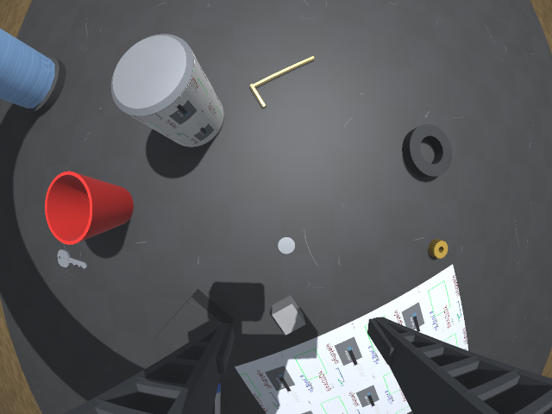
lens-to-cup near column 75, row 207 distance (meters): 0.226
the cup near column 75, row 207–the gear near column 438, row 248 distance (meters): 0.401
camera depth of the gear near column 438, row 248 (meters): 0.266
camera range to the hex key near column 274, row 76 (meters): 0.269
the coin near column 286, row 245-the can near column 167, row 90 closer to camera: can
